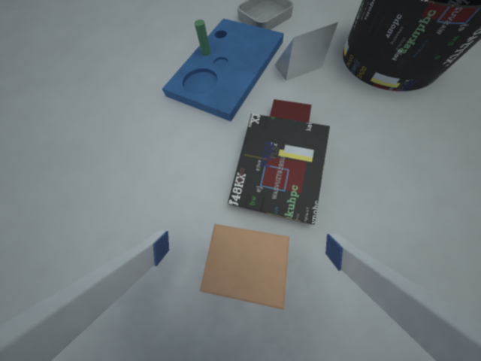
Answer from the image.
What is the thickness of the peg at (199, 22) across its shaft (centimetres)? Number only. 1.3
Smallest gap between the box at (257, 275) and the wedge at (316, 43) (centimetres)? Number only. 21.6
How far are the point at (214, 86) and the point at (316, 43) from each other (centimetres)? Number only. 13.1
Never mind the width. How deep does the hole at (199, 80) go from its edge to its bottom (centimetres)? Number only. 0.6
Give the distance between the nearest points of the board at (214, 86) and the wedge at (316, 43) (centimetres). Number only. 0.8
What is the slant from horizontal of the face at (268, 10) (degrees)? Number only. 0
